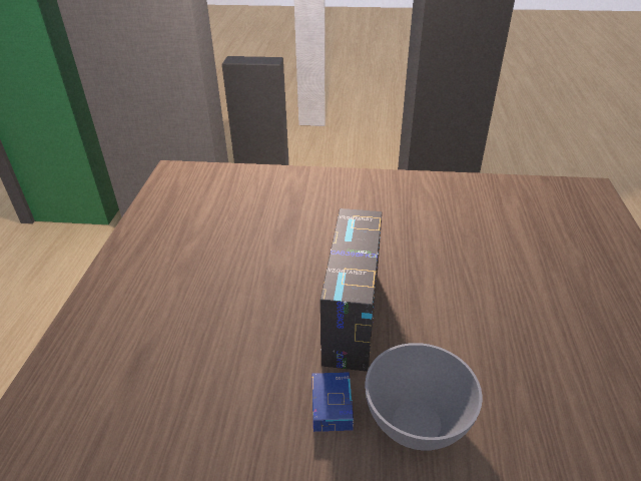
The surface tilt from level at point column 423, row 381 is 56 degrees.
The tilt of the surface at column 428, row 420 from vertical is 90 degrees.
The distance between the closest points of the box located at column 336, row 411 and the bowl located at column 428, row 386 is 0.9in.
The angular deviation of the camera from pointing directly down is 52 degrees.
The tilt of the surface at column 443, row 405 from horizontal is 51 degrees.
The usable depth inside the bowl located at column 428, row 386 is 2.6in.
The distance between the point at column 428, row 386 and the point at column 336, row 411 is 4.6in.
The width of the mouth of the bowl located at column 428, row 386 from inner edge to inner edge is 4.7in.
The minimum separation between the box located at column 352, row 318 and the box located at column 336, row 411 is 0.9in.
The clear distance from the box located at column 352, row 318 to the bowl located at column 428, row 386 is 1.1in.
